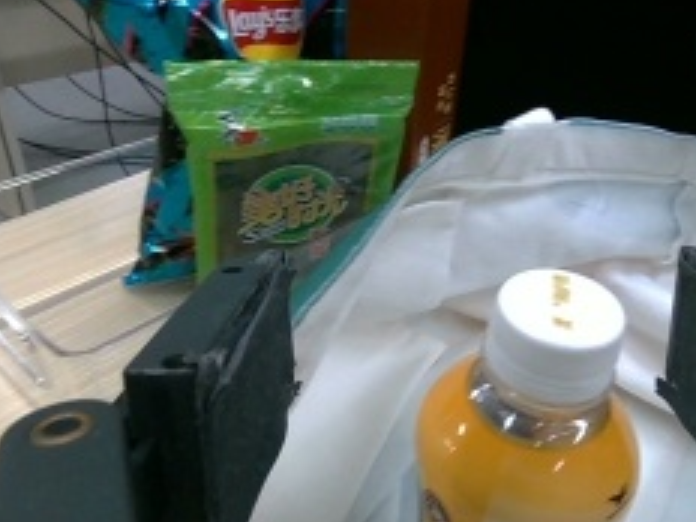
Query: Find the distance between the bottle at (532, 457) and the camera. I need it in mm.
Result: 148 millimetres.
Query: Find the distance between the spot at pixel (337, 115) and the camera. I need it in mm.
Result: 316 millimetres.
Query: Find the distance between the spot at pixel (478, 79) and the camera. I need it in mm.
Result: 1223 millimetres.
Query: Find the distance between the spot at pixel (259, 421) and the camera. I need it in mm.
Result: 87 millimetres.
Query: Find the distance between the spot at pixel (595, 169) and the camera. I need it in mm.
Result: 304 millimetres.
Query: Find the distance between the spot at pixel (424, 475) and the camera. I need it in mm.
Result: 169 millimetres.
